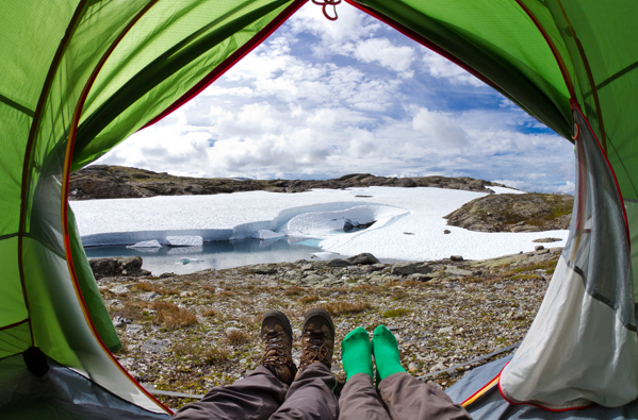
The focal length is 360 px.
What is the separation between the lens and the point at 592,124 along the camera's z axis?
212 centimetres

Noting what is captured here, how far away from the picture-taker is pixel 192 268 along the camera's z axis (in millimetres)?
13386

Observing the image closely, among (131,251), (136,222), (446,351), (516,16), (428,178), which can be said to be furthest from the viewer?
(428,178)

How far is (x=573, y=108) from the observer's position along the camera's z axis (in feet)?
7.07

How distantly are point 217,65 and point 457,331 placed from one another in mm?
3559

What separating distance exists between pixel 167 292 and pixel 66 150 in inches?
212

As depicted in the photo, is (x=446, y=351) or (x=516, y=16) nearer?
(x=516, y=16)

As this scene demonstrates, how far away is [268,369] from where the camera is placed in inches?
90.8

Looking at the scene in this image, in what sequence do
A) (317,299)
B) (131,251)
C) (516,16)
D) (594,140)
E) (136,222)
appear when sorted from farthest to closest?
1. (136,222)
2. (131,251)
3. (317,299)
4. (516,16)
5. (594,140)

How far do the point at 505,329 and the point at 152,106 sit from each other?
13.5ft

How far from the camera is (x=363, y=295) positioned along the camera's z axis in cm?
673

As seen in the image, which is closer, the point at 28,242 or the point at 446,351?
the point at 28,242

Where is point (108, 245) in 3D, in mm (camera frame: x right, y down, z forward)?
(-11947, 1998, 20313)

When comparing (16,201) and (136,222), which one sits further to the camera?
(136,222)

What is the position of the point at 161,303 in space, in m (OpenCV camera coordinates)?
(-2.54, 1.51, 5.78)

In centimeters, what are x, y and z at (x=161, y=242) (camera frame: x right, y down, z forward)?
(-917, 193, 2087)

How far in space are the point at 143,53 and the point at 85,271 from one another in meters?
1.73

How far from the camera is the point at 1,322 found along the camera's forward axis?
2150mm

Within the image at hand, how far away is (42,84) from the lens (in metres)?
2.09

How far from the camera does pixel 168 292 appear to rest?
7032 millimetres

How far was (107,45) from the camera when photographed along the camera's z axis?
2.26m

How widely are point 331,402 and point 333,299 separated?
4566 millimetres

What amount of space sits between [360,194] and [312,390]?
35.2m
